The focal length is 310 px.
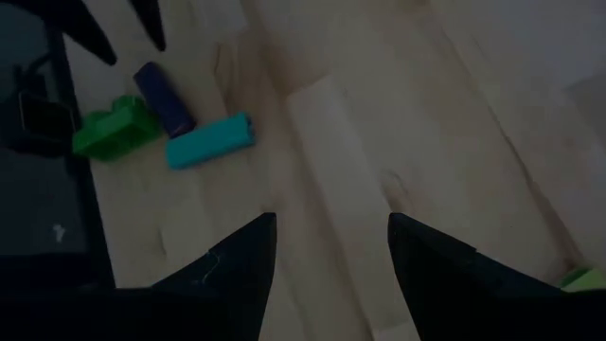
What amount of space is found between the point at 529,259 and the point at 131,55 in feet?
1.237

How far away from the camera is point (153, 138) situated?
27.7 centimetres

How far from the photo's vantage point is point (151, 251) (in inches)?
10.32

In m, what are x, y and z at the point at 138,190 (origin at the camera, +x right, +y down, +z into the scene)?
(-0.151, 0.017, 0.275)

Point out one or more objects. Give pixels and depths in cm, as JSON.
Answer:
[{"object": "purple brick", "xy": [163, 98], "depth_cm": 26.9}]

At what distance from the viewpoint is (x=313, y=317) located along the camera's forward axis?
0.221 m

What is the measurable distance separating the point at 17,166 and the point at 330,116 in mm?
329

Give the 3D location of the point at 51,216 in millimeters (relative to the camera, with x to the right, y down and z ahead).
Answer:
(-245, 43, 292)

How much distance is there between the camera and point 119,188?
0.281 m

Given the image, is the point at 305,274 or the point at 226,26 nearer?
the point at 305,274

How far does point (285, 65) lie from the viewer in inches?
10.20

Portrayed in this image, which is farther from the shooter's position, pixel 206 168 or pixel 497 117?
pixel 206 168

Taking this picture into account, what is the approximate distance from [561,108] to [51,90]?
0.443 m

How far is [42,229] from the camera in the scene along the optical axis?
0.292 m

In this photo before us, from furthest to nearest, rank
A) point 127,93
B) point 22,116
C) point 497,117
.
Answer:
point 127,93 → point 22,116 → point 497,117

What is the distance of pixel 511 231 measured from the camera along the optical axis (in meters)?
0.199

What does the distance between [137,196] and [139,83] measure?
0.102m

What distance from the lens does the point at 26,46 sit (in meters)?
0.340
